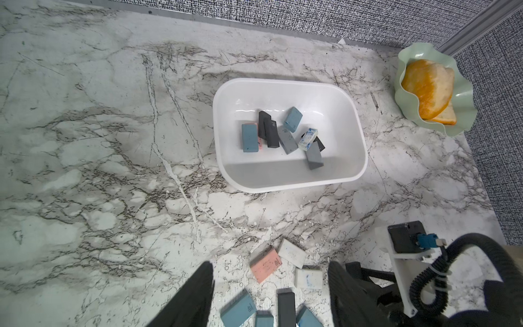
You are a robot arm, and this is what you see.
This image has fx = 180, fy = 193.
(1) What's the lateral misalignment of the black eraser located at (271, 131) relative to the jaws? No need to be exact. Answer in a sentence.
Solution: Centering the tool tip on the black eraser located at (271, 131) calls for a sideways translation of 7 millimeters to the right.
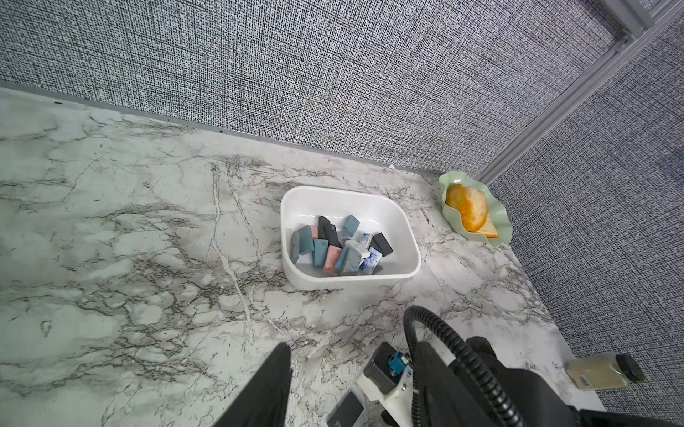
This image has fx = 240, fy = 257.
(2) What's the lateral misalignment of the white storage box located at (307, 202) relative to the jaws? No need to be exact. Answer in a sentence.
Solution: Centering the tool tip on the white storage box calls for a sideways translation of 74 millimeters to the left.
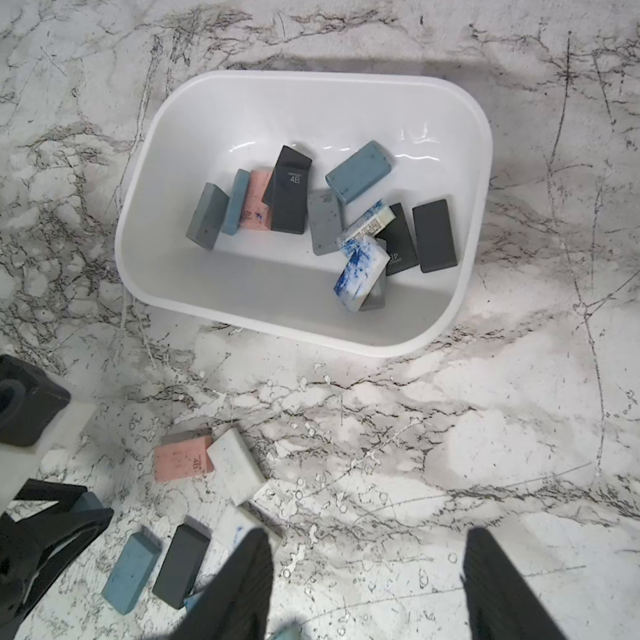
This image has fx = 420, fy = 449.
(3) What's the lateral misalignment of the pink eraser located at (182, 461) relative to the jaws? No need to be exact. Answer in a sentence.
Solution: Centering the tool tip on the pink eraser located at (182, 461) calls for a sideways translation of 141 millimeters to the left.
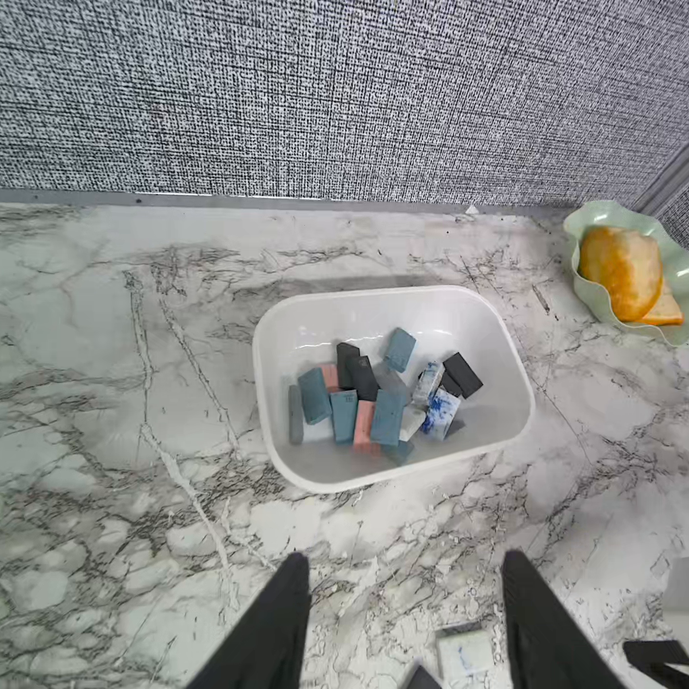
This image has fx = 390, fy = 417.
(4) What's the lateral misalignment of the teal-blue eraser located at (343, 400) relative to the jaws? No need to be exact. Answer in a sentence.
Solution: Centering the tool tip on the teal-blue eraser located at (343, 400) calls for a sideways translation of 50 millimeters to the left.
